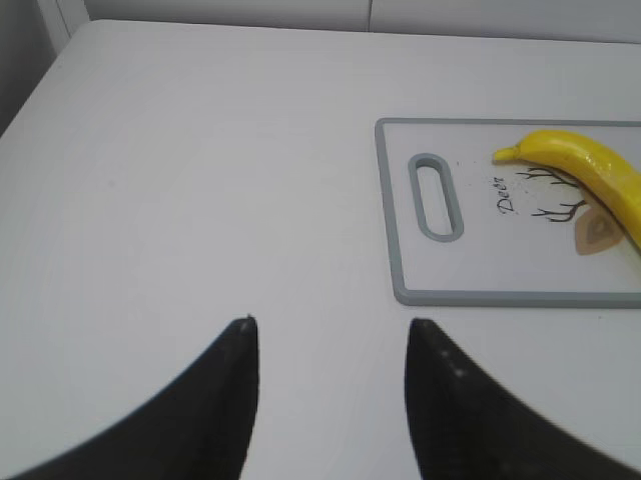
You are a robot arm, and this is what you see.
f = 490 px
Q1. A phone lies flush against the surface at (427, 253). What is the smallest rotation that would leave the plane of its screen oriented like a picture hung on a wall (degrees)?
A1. 90

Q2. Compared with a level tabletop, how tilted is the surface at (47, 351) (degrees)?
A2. 0

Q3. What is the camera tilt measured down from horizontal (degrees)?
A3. 52

